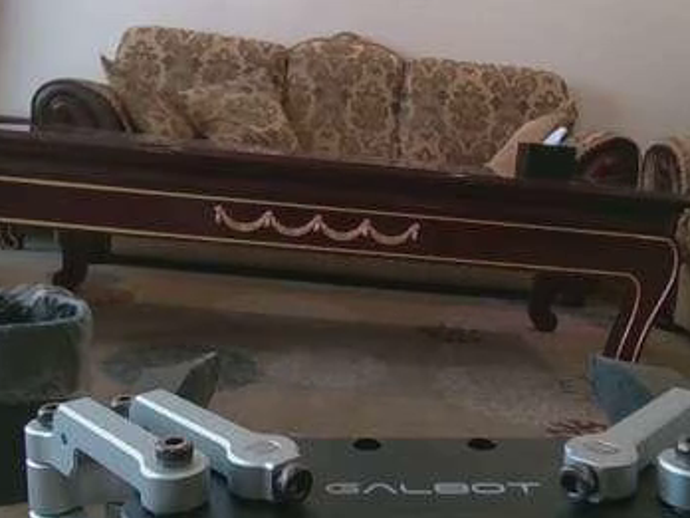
how far past pixel (558, 328) is pixel (90, 76), depth-wise
(in feet) Roughly is fine. Leave out the unit.
4
how far past pixel (201, 159) is pixel (585, 46), depth-wise
(in feet) Roughly is fine. Leave out the unit.
7
Tell me if pixel (332, 36) is nearer to the camera than 20 feet. (Y/N)
Y
Between pixel (246, 56) and pixel (633, 262), which is nearer the lens?
pixel (633, 262)
Checking: how far is pixel (332, 36) from pixel (633, 262) in feet? Roughly is fine. Leave out the unit.
7
